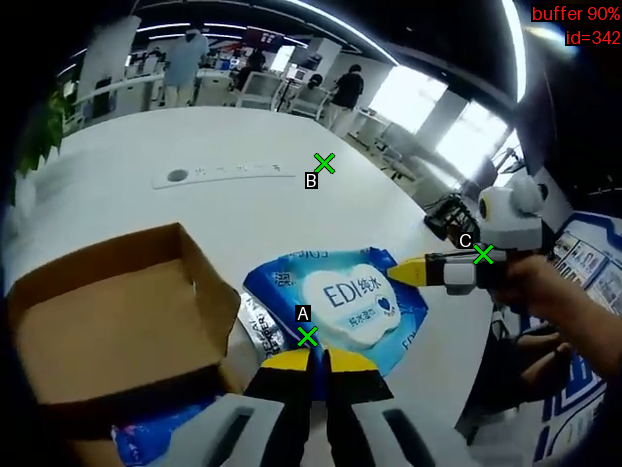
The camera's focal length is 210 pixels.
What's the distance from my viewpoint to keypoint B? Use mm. 536 mm.
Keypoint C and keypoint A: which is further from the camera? Keypoint C.
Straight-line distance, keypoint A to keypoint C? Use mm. 182 mm.
